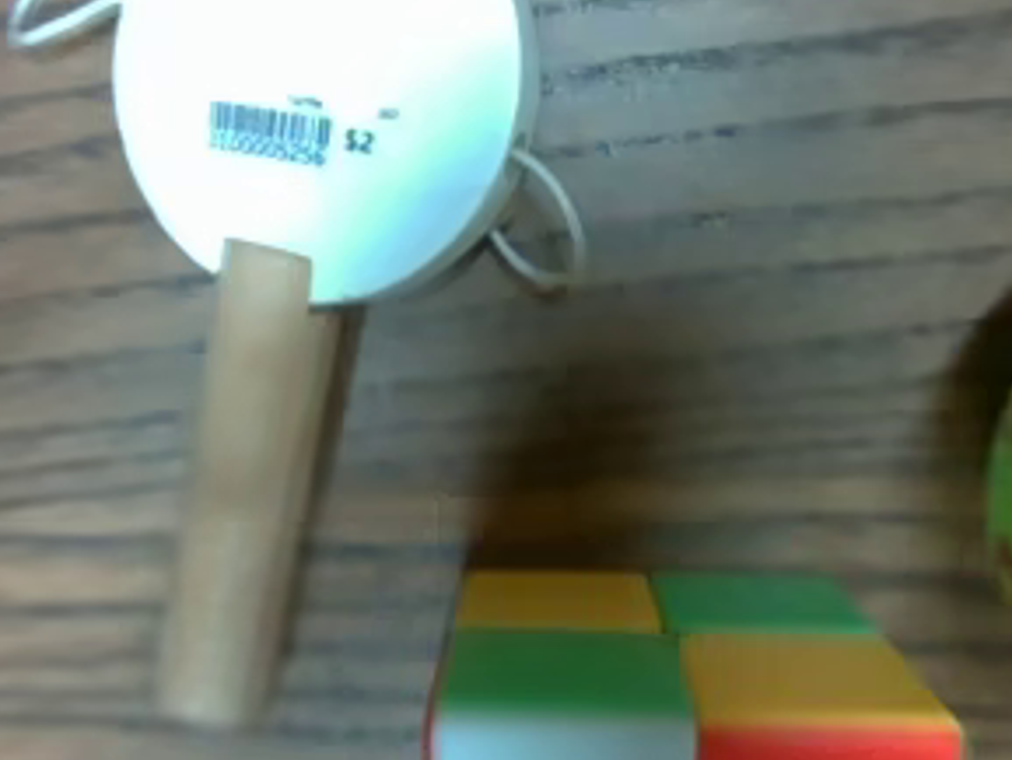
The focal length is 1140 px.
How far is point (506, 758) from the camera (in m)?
0.098
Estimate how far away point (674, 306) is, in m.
0.146
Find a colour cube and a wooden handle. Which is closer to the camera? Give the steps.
Colour cube: pixel (695, 747), depth ≈ 9.9 cm
Wooden handle: pixel (267, 376), depth ≈ 13.1 cm
Depths: 9.9 < 13.1
Closer to the camera: colour cube
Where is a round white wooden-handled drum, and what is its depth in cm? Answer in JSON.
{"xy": [323, 29], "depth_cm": 12.4}
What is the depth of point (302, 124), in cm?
12.7
